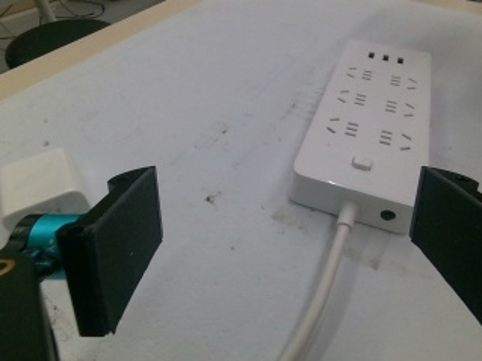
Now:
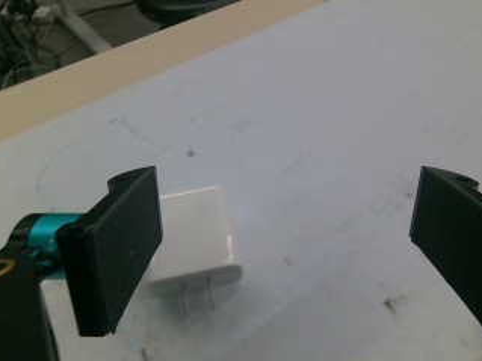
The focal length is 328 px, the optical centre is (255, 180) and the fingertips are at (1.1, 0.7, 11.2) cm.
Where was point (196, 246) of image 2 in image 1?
[41, 188]
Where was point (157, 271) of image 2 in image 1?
[8, 208]
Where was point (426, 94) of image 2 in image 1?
[239, 68]
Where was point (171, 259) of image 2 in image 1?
[20, 199]
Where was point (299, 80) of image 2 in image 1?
[139, 77]
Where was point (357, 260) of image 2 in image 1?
[185, 179]
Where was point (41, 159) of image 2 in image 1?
out of view
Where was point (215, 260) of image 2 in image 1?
[57, 191]
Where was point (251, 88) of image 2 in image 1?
[98, 90]
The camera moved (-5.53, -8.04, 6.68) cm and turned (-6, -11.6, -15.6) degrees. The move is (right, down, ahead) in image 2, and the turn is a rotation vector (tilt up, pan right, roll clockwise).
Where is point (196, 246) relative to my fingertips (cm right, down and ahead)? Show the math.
Match in image 1: (41, 188)
Lens distortion: small
Corrected for the turn = (41, 188) rotated by (6, 11.6, 15.6) degrees = (133, 110)
Disparity in y = 110 - 246 = -136 px
Pixels from centre = 110 - 180 = -70 px
Depth = (focal length · move down - pixels from centre · move ahead) / disparity = (328 · (-8.04) - (-70) · 6.68) / (-136) = (-2637.12 - (-467.6)) / (-136) = -2169.52 / (-136) = 16.0 cm
Right of the camera = (x - centre x) · depth / focal length = (196 - 255) · 16.0 / 328 = -2.9 cm
Down from the camera = (y - centre y) · depth / focal length = (246 - 180) · 16.0 / 328 = 3.2 cm
Offset = (right, down, depth) - fingertips = (-2.9, 3.2, 16.0) - (1.1, 0.7, 11.2) = (-4.0, 2.5, 4.8) cm
Between the fingers? no
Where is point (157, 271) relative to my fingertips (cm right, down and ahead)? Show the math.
Match in image 1: (8, 208)
Lens distortion: small
Corrected for the turn = (8, 208) rotated by (6, 11.6, 15.6) degrees = (103, 121)
Disparity in y = 121 - 271 = -150 px
Pixels from centre = 121 - 180 = -59 px
Depth = (focal length · move down - pixels from centre · move ahead) / disparity = (328 · (-8.04) - (-59) · 6.68) / (-150) = (-2637.12 - (-394.12)) / (-150) = -2243 / (-150) = 15.0 cm
Right of the camera = (x - centre x) · depth / focal length = (157 - 255) · 15.0 / 328 = -4.5 cm
Down from the camera = (y - centre y) · depth / focal length = (271 - 180) · 15.0 / 328 = 4.2 cm
Offset = (right, down, depth) - fingertips = (-4.5, 4.2, 15.0) - (1.1, 0.7, 11.2) = (-5.6, 3.5, 3.8) cm
Between the fingers? no
